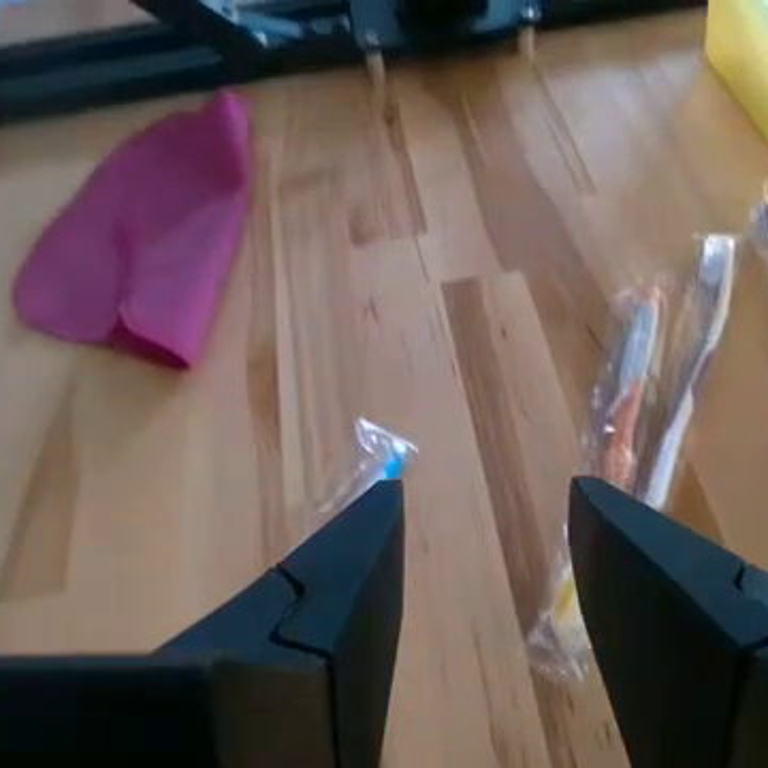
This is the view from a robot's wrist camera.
### Tell me the sideways offset of the magenta cloth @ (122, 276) relative to the end effector.
left: 182 millimeters

### Forward gap along the gripper's pointing direction between gripper tips and the magenta cloth?
around 279 millimeters

